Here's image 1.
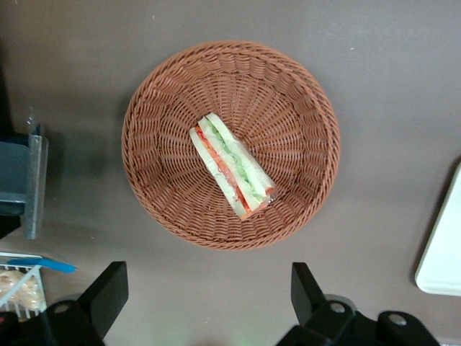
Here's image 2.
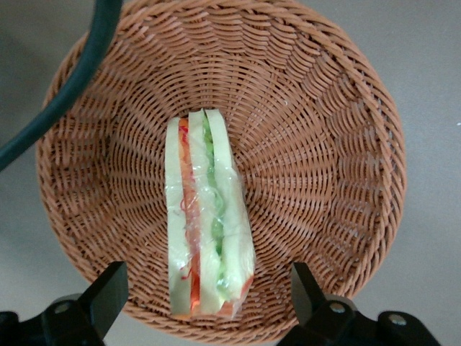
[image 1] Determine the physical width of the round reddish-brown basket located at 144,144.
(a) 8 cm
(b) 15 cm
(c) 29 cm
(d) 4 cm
(c)
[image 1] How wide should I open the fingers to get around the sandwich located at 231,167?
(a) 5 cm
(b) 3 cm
(a)
